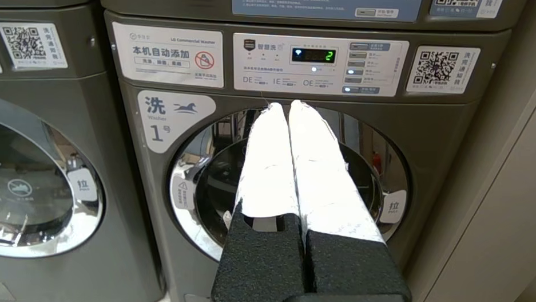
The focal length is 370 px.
The real-world width of the QR sticker at x=32, y=42 is close to 10 centimeters.
Between the dryer at x=17, y=207 and the QR sticker at x=32, y=42, the one closer to the camera is the QR sticker.
Measured in 3D, the distance from the QR sticker at x=32, y=42 to the dryer at x=17, y=207 is 49 centimeters.
